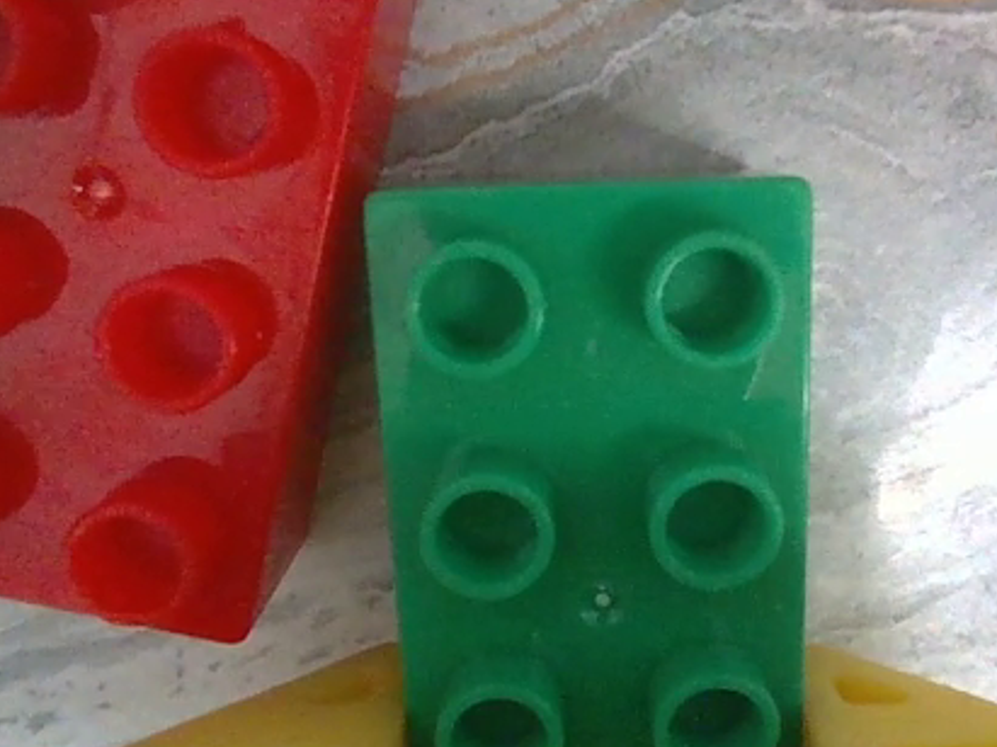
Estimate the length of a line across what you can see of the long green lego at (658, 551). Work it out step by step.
Physical span ≈ 3.1 cm
Edge pixels: (396, 551), (804, 551)
Span in the image = 804 - 396 = 408 px
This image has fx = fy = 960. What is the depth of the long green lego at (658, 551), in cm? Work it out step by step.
Depth = focal length · physical span / span in the image = 960 · 3.1 / 408 = 7.3 cm
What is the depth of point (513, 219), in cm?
6.7
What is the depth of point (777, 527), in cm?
6.8
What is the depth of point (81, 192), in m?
0.07
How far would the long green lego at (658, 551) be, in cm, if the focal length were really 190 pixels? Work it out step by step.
Depth = focal length · physical span / span in the image = 190 · 3.1 / 408 = 1.4 cm
